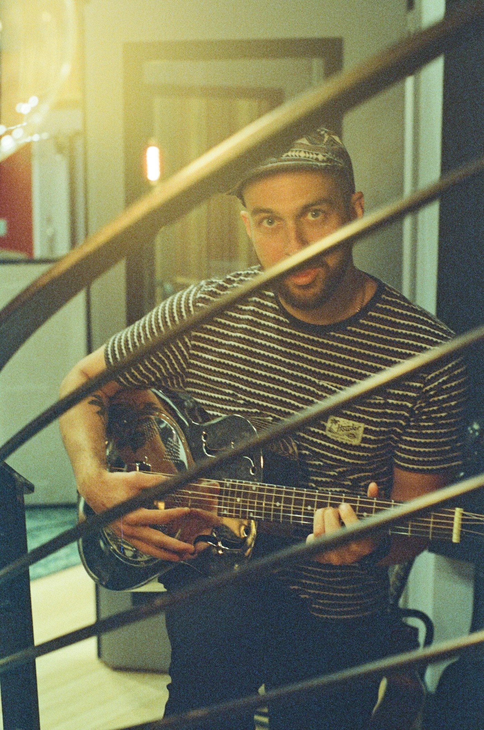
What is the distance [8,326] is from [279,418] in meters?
0.86

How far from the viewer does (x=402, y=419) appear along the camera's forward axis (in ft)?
4.06

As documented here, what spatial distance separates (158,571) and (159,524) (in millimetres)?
169

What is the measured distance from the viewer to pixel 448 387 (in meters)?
1.22

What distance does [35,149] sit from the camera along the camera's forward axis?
6125 mm

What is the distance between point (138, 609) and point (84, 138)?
1814mm

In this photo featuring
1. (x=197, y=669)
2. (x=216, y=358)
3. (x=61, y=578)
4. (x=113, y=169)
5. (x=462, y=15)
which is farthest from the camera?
(x=61, y=578)

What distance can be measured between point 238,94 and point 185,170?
8.33 feet

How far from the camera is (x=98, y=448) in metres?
1.31

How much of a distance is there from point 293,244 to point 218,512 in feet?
1.69

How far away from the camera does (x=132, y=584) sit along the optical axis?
135 centimetres

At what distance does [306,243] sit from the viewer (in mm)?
1257

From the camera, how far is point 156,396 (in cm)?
138

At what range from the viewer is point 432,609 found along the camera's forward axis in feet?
5.85

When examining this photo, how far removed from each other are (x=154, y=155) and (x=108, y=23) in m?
0.38

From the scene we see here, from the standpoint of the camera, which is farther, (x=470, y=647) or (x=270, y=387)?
(x=270, y=387)

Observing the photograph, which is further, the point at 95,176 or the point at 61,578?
the point at 61,578

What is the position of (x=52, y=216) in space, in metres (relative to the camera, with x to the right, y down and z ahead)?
(-1.75, -1.37, 6.20)

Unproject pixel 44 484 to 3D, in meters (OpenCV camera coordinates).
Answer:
(-1.07, 0.65, 3.65)

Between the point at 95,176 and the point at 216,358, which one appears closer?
the point at 216,358

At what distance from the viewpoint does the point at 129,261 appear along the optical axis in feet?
6.65

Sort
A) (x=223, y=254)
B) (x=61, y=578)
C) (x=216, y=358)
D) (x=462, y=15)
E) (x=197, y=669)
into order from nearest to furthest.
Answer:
(x=462, y=15)
(x=197, y=669)
(x=216, y=358)
(x=61, y=578)
(x=223, y=254)

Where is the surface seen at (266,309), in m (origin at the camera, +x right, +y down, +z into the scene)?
(0.05, -0.11, 1.35)
